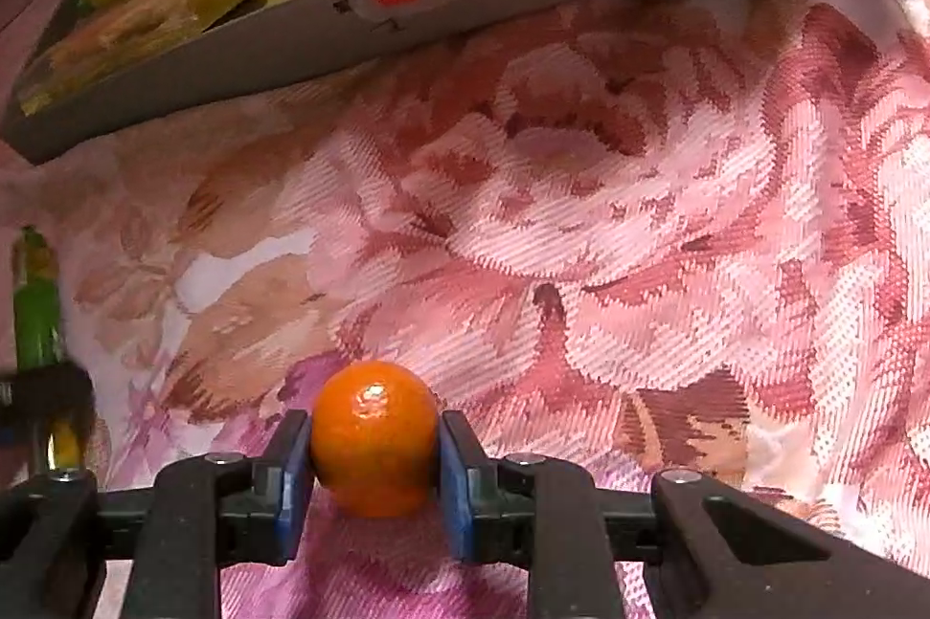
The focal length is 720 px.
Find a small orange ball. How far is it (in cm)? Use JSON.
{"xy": [374, 412], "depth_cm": 12.6}
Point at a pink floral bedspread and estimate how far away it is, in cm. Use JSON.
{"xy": [794, 227], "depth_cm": 15.5}
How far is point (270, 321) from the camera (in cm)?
20.7
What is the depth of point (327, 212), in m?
0.219
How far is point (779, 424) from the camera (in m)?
0.138
